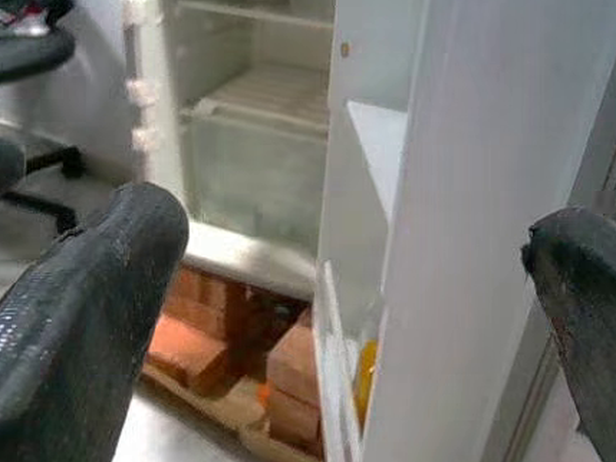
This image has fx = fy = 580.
Please report the distance between the lens and the spot at pixel (121, 296).
Answer: 76 mm.
What's the z-distance of the spot at pixel (369, 116) from the camera?
Answer: 577 mm.
Distance between the spot at pixel (161, 380) and the spot at pixel (542, 185) please
Answer: 888 mm.
what is distance between the spot at pixel (297, 330) and the spot at pixel (369, 116)
Answer: 441 mm.
Distance between the spot at pixel (121, 296) and the spot at pixel (343, 385) please
Answer: 575 mm.
